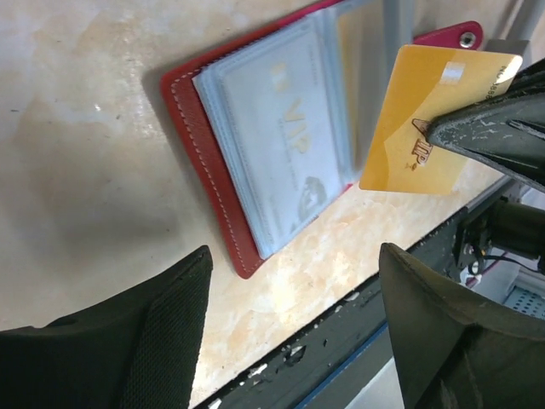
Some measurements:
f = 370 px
What's the camera depth reading for the gold credit card @ (427, 116)?
(1) 32.6 centimetres
(2) 17.4 centimetres
-> (2) 17.4 centimetres
What's the camera depth reading for the spot at (448, 161)?
(1) 30.5 centimetres
(2) 19.1 centimetres
(3) 12.0 centimetres
-> (2) 19.1 centimetres
What's the camera depth reading for the spot at (396, 326)?
(1) 11.7 centimetres
(2) 6.2 centimetres
(3) 3.3 centimetres
(4) 1.7 centimetres
-> (1) 11.7 centimetres
What's the camera depth reading for the spot at (198, 177)?
(1) 25.0 centimetres
(2) 14.8 centimetres
-> (2) 14.8 centimetres
What's the camera depth reading for the spot at (212, 165)?
(1) 14.8 centimetres
(2) 24.8 centimetres
-> (1) 14.8 centimetres
What's the camera depth reading for the spot at (452, 111)?
(1) 16.9 centimetres
(2) 35.0 centimetres
(3) 72.5 centimetres
-> (1) 16.9 centimetres
Which is closer to where the photo was taken from, the spot at (493, 37) or the spot at (487, 374)?
(1) the spot at (487, 374)
(2) the spot at (493, 37)
-> (1) the spot at (487, 374)
